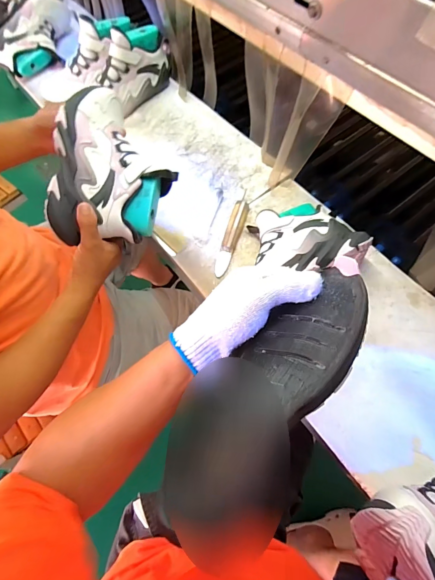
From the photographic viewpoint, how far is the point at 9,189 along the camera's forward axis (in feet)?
3.376

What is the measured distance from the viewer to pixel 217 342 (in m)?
0.303

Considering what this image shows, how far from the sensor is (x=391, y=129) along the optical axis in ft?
1.461

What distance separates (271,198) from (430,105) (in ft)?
0.992

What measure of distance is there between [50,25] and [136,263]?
2.193ft

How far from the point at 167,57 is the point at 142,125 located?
19.3 centimetres

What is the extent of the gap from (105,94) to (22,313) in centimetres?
37.5

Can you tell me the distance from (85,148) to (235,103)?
1.759 ft

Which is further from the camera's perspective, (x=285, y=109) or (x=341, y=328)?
(x=285, y=109)

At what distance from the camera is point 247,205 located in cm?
63.3

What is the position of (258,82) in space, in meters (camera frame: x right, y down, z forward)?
(0.076, -0.385, 0.606)

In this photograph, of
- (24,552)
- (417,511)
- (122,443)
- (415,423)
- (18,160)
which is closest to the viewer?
(24,552)

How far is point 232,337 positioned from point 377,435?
0.314 metres

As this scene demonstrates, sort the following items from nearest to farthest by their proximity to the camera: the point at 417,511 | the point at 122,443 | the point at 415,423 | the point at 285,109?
the point at 417,511
the point at 122,443
the point at 415,423
the point at 285,109

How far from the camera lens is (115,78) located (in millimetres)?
728

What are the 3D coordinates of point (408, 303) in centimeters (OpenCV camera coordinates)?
(31.5, 2.2, 53.9)

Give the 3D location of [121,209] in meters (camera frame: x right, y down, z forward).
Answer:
(-0.139, -0.118, 0.476)

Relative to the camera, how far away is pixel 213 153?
0.711 meters

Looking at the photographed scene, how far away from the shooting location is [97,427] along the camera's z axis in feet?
1.040

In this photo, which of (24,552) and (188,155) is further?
(188,155)

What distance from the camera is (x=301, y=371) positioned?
11.29 inches

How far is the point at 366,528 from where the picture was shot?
0.293 metres

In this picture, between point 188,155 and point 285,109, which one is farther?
point 188,155
